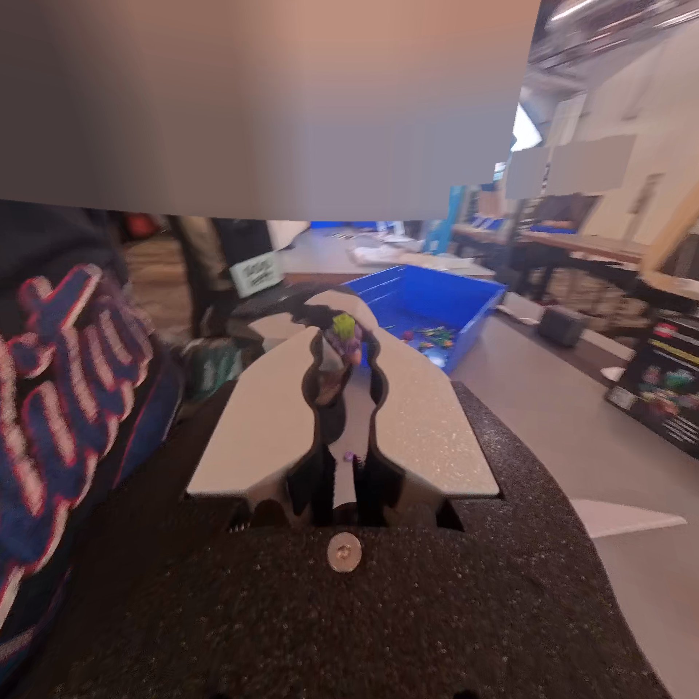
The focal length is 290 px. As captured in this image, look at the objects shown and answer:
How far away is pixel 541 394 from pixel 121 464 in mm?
491

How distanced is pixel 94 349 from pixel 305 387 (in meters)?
0.177

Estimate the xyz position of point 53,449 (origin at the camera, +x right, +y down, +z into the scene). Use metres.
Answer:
(-0.157, 0.053, 0.155)

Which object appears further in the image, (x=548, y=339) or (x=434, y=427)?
(x=548, y=339)

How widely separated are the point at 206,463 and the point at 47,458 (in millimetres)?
150

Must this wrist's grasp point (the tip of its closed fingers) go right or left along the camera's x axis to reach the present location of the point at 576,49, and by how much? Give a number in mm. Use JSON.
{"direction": "right", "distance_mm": 3003}

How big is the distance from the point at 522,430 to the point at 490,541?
1.176 feet

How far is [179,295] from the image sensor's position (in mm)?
2579

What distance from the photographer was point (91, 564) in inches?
2.02

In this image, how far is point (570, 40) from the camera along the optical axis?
3541 millimetres

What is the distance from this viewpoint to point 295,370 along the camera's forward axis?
0.099 m

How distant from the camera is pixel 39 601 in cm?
13.3

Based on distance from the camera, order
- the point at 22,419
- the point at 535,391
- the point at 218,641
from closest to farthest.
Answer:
the point at 218,641 < the point at 22,419 < the point at 535,391

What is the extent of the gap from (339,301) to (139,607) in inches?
6.84

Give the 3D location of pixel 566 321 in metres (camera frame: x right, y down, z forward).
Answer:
(0.415, -0.053, 0.562)

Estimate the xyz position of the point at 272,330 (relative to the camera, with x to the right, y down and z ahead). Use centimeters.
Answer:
(-4.8, -1.2, 18.4)

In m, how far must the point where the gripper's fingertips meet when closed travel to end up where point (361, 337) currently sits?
0.020

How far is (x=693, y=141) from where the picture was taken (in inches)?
132.71

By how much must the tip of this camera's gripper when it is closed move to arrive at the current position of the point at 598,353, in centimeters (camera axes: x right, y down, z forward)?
(47.7, 1.6, 41.5)

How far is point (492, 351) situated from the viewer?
535 millimetres

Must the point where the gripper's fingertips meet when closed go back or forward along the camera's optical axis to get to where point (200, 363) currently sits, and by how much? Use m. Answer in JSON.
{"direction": "forward", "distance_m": 0.150}

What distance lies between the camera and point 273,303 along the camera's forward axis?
227 millimetres

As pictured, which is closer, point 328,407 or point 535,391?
point 328,407

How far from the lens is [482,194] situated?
2.721 m

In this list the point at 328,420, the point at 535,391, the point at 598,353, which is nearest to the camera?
the point at 328,420

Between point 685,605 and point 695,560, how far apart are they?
1.96 inches

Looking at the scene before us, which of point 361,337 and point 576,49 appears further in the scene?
point 576,49
